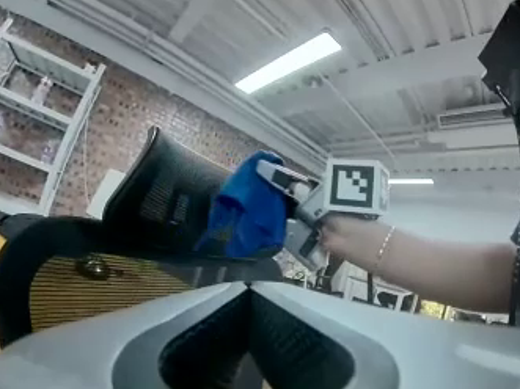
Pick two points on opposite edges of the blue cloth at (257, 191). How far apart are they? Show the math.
Physical size ≈ 18.2 cm
Edges: (236, 257), (271, 152)
Apparent size = √((271 - 236)² + (257 - 152)²) = 111 px
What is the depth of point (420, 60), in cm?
175.3
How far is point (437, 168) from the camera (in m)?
3.226
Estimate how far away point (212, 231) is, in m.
0.377
